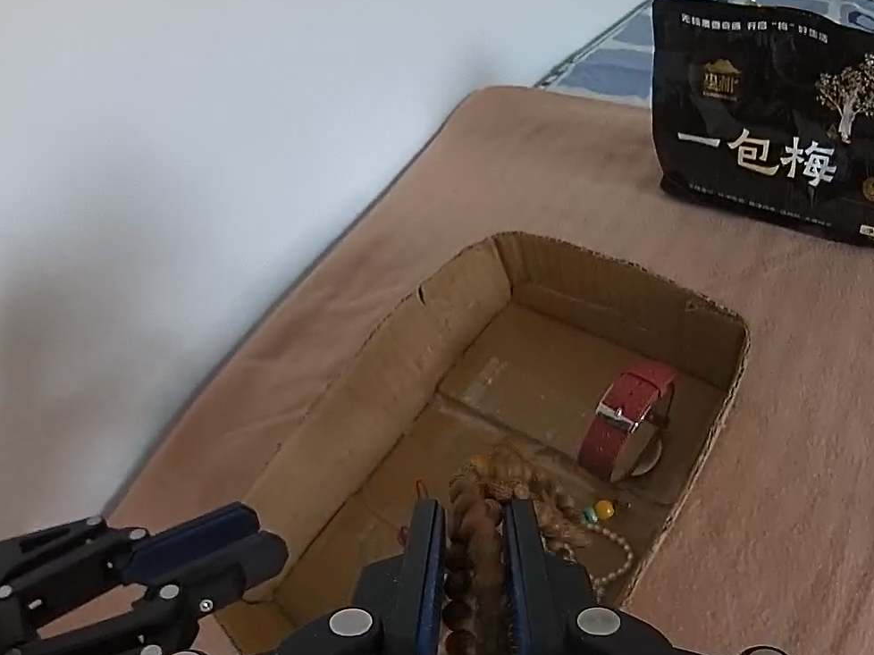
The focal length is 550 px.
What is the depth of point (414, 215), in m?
0.454
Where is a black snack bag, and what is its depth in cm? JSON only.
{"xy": [820, 137], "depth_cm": 27.9}
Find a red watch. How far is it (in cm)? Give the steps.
Pixel: (622, 432)
Edges: (606, 481), (655, 364)
Size in the image = sqrt((655 - 606)**2 + (481 - 364)**2) = 127 px
Actual size ~ 5.7 cm
Distance from the camera = focal length * actual size / size in the image = 550 * 5.7 / 127 = 24.7 cm
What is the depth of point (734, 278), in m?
0.329
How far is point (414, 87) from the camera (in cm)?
47.3
